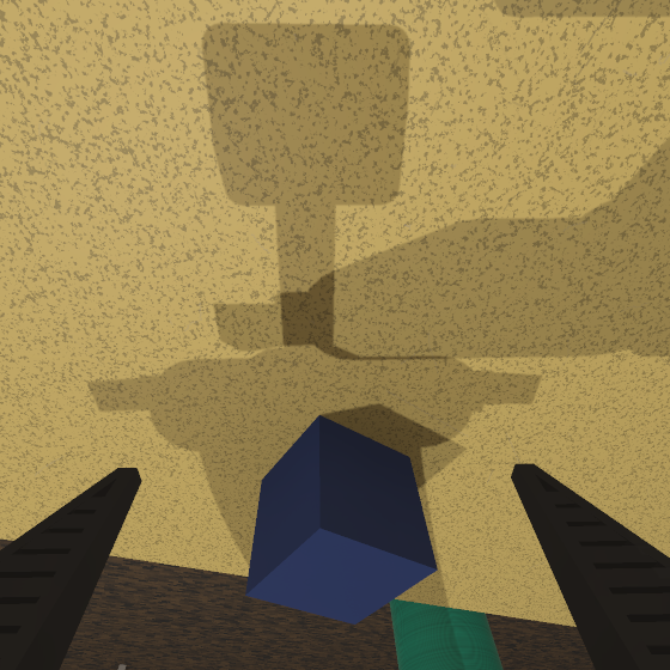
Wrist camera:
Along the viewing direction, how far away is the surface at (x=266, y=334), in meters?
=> 0.120
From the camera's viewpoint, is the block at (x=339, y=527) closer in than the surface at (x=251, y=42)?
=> no
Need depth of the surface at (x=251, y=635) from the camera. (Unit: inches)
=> 67.5
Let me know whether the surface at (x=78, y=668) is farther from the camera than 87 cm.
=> yes
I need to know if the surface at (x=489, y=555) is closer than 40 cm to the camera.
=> yes
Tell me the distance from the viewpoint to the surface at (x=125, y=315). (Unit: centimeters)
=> 11.4
